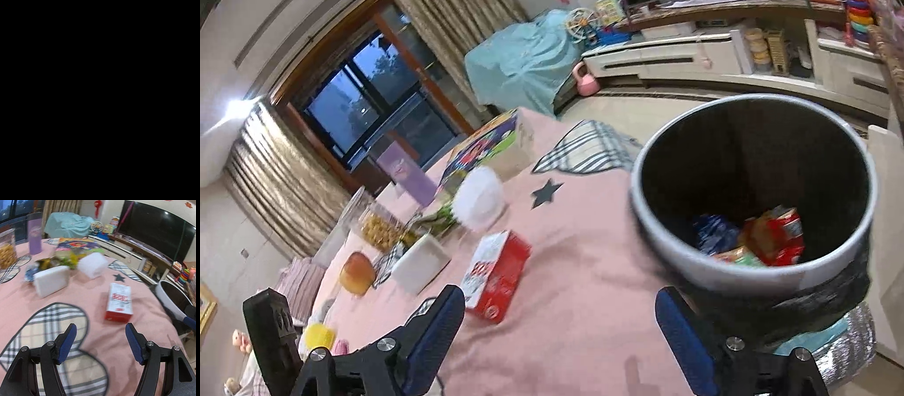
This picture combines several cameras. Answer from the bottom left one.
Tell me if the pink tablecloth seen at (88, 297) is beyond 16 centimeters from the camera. yep
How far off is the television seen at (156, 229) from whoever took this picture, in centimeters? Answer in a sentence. The television seen at (156, 229) appears at a camera distance of 92.3 centimeters.
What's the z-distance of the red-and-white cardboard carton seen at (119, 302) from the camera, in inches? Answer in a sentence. The range from the camera to the red-and-white cardboard carton seen at (119, 302) is 7.1 inches.
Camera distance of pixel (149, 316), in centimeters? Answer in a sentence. In this image, the depth of pixel (149, 316) is roughly 20.7 centimeters.
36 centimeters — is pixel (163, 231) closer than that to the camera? nope
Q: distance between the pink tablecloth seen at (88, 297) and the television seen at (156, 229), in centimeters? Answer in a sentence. In the real scene, the pink tablecloth seen at (88, 297) and the television seen at (156, 229) are separated by 146.3 centimeters, point to point.
